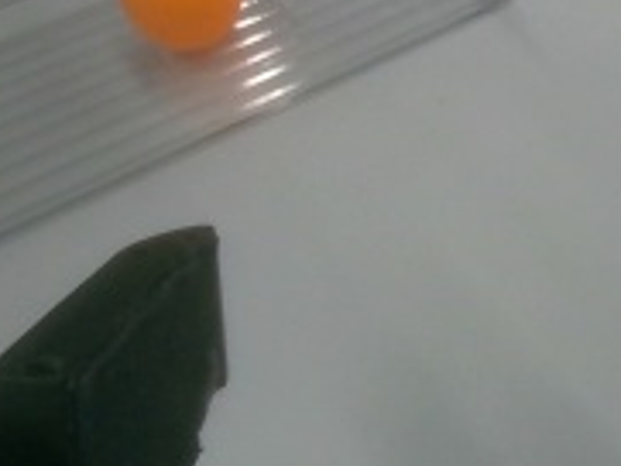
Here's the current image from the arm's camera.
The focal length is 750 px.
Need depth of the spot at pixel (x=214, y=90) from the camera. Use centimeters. About 26.4 centimeters
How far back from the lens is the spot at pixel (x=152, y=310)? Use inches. About 2.7 inches
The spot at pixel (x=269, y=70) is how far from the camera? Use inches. About 10.5 inches
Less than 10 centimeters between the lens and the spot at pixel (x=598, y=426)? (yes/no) No
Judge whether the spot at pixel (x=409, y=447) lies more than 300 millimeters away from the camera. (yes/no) No
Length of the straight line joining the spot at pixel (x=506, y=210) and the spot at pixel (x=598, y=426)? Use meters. About 0.070 meters
